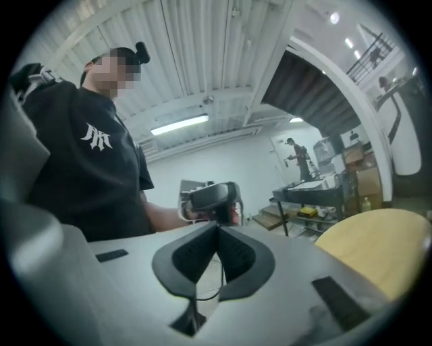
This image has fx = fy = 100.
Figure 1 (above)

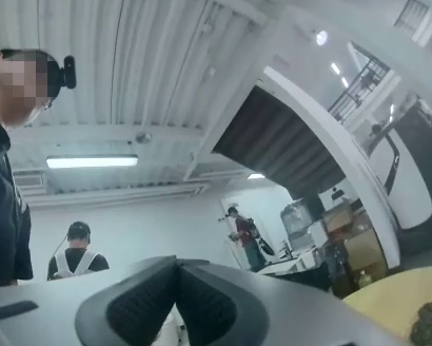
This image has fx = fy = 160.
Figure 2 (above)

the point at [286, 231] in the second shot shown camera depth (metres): 2.4
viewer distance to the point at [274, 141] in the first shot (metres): 3.3
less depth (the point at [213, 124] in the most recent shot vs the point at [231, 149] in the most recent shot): point at [213, 124] in the most recent shot
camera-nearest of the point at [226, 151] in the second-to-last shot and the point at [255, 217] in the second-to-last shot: point at [255, 217] in the second-to-last shot
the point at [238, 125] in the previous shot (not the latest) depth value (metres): 3.1
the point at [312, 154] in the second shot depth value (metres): 2.7
